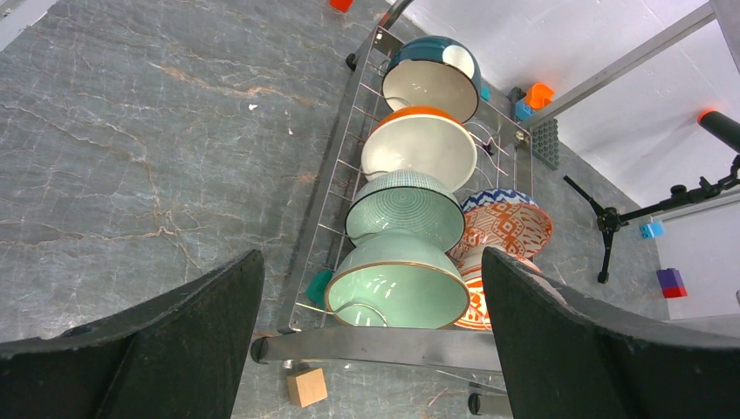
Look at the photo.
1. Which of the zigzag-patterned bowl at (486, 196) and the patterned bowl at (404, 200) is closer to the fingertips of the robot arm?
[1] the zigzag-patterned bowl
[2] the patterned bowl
[2] the patterned bowl
